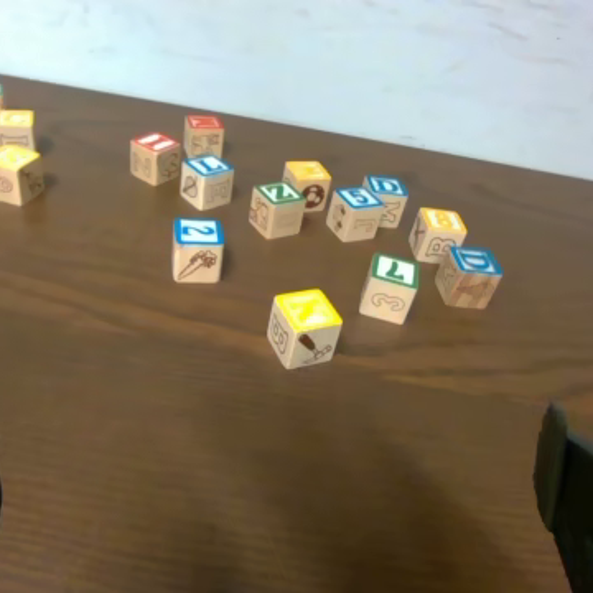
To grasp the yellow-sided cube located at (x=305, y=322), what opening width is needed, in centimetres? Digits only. 4.5
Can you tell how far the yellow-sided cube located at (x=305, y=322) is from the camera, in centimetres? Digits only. 29.1
